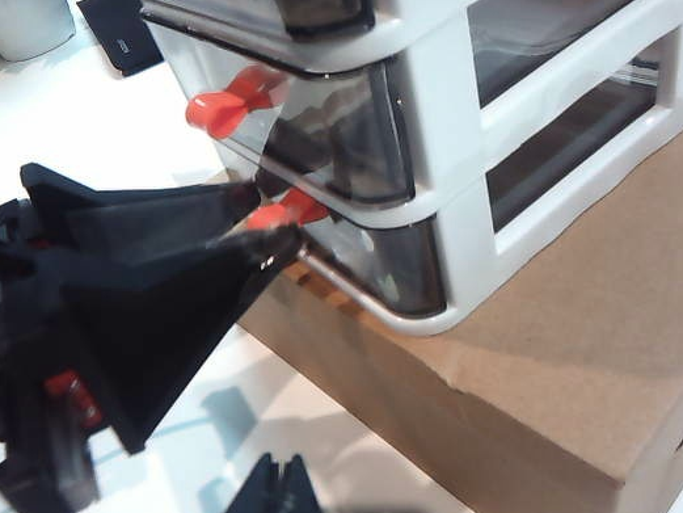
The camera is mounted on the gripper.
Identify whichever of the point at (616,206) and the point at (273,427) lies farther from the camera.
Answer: The point at (273,427).
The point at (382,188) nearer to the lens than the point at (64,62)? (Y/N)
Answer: Y.
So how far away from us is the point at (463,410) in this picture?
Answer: 195 mm.
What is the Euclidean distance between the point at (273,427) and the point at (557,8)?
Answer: 226 mm.
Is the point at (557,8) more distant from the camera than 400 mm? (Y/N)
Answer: N.
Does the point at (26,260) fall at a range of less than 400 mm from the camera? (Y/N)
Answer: Y.
